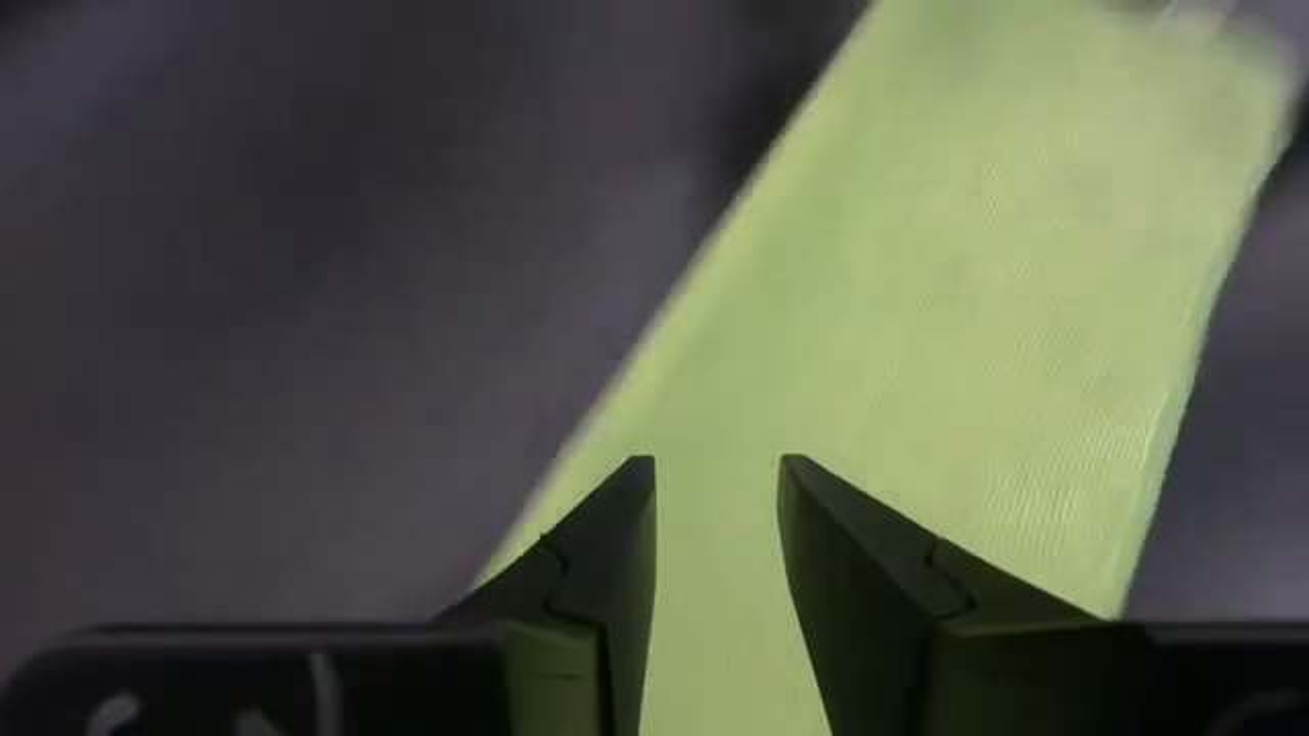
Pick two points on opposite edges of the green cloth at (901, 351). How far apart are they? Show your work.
Real size ≈ 16.5 cm
Opposite edges: (722, 227), (1147, 522)
Size in pixels = √((1147 - 722)² + (522 - 227)²) = 517 px
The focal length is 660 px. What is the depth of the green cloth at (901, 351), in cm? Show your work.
Distance = focal length · real size / size in pixels = 660 · 16.5 / 517 = 21.1 cm
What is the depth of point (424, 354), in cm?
18.8
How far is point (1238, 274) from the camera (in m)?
0.24
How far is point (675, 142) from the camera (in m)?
0.22
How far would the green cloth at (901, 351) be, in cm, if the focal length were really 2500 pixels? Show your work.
Distance = focal length · real size / size in pixels = 2500 · 16.5 / 517 = 79.8 cm
